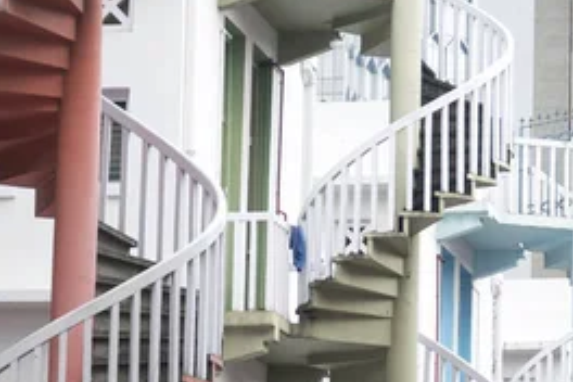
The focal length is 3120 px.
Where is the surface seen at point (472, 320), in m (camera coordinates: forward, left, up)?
(31.59, -1.88, -1.31)

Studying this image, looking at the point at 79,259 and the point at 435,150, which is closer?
the point at 79,259

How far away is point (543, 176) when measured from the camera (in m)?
31.1

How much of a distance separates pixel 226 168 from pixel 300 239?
3.05 feet

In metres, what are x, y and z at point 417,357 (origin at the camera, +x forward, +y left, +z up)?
(24.42, -1.03, -1.30)

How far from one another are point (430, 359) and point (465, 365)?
1.16 m

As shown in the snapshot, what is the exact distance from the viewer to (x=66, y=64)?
54.6 ft

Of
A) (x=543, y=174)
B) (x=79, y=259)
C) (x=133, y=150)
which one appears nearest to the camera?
(x=79, y=259)

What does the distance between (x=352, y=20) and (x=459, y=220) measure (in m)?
5.84

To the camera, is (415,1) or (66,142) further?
(415,1)

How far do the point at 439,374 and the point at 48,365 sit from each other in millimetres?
9808

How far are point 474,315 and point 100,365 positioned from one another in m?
15.4

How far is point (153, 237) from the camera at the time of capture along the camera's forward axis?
19.6 metres

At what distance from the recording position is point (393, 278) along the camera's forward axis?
23399 millimetres

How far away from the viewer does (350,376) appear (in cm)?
2400

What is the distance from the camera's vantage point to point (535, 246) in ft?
104

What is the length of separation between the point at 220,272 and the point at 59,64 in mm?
1804

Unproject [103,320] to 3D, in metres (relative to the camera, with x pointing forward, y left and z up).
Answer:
(16.60, 0.98, -0.69)

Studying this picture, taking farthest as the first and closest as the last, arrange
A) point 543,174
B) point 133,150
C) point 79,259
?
point 543,174, point 133,150, point 79,259

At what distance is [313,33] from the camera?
24448mm

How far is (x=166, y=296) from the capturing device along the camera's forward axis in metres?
17.1

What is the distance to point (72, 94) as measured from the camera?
16.7 metres
